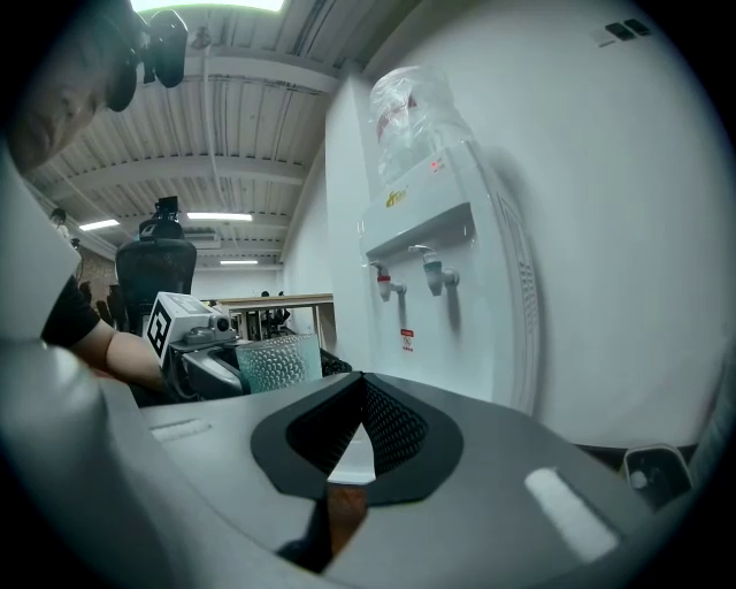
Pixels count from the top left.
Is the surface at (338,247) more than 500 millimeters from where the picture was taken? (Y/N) Y
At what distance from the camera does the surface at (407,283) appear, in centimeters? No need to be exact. 34
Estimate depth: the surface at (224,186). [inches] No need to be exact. 90
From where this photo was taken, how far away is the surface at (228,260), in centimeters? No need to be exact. 408
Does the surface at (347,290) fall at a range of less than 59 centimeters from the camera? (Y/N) N
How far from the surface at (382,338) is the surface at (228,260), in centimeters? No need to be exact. 547
